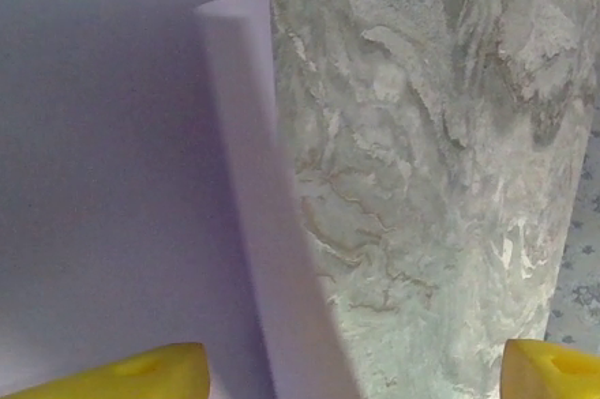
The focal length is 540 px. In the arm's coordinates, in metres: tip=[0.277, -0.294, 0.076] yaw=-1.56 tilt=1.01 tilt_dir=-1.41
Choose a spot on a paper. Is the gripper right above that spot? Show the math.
Paper: at (85, 229)
Spot straight below the gripper: (141, 280)
Error right in the image ≈ -0.011 m
Error up in the image ≈ 0.017 m
Image right, in the arm's axes = (cos(yaw), sin(yaw)) = (cos(-1.56), sin(-1.56)) = (0.011, -1.000)
Image up, in the arm's axes = (-sin(yaw), cos(yaw)) = (1.000, 0.011)
Move = error right × image right + error up × image up = -0.011 × (0.011, -1.000) + 0.017 × (1.000, 0.011) = (0.017, 0.011) m
Target = tip + move = (0.277, -0.294) + (0.017, 0.011) = (0.294, -0.283) m
Length of the move = √(0.017² + 0.011²) = 0.02025 m
Lined up (within 0.02 m)? 0.02025 ≥ 0.02, so no
